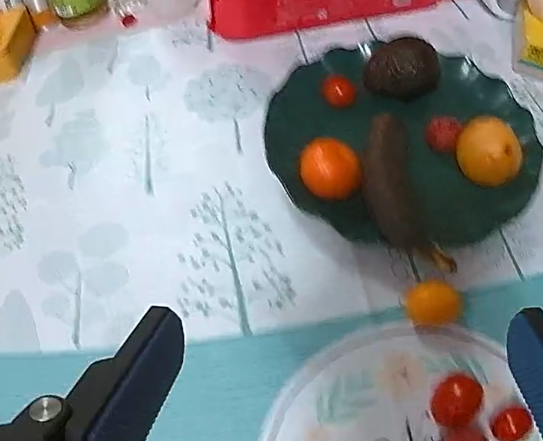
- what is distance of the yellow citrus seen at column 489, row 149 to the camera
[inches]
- around 13.0in
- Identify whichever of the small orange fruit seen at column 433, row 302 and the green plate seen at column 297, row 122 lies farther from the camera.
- the green plate
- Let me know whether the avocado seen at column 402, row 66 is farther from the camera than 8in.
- yep
